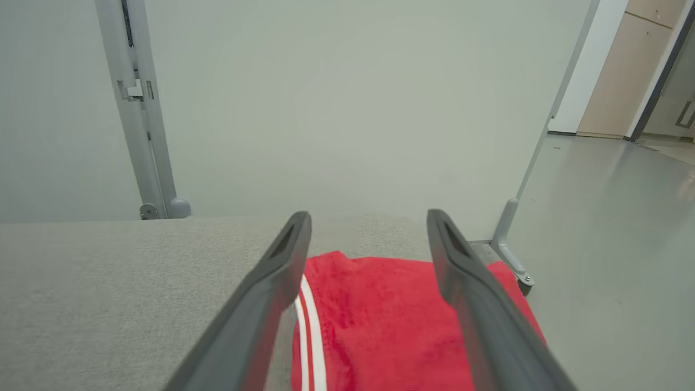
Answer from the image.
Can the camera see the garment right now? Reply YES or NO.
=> YES
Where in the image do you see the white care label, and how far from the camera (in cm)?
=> not in view
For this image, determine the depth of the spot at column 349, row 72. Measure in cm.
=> 64.3 centimeters
